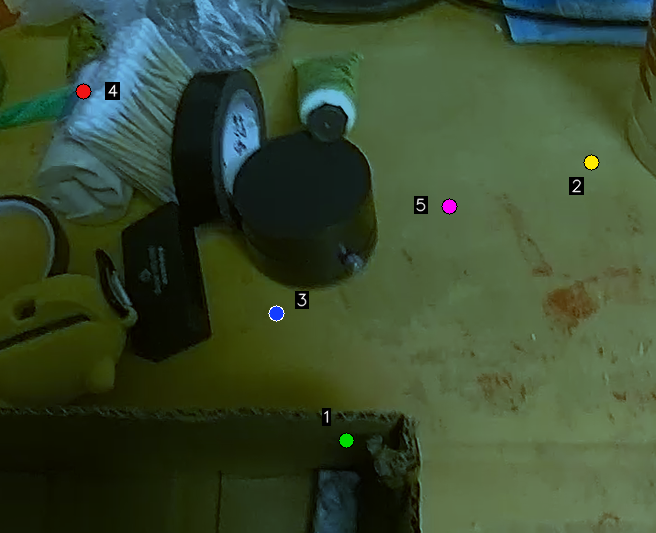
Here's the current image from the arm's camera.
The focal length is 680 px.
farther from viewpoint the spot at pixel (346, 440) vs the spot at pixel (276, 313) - the spot at pixel (276, 313)
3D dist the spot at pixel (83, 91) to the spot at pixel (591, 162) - 0.240 meters
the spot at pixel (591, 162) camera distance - 0.320 meters
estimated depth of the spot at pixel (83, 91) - 0.295 meters
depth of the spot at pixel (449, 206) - 0.314 meters
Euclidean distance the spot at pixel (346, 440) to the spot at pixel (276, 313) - 0.099 meters
